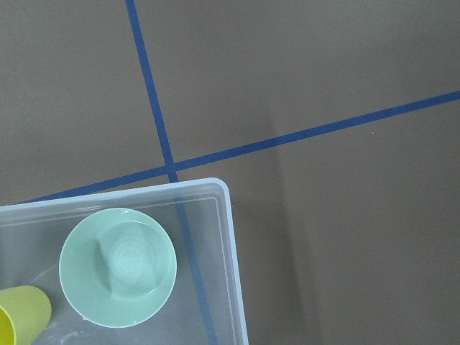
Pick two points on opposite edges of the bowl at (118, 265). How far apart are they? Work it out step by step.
True size ≈ 12.1 cm
Edges: (118, 208), (118, 327)
Apparent size = 327 - 208 = 119 px
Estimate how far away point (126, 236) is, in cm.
38.3
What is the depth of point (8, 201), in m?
0.39
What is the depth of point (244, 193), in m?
0.39
